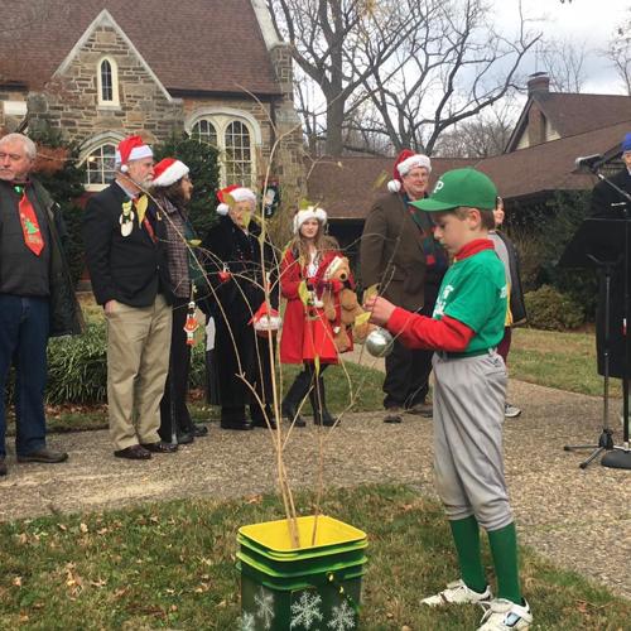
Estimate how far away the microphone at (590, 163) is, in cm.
596.5
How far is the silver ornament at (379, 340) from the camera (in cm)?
341.6
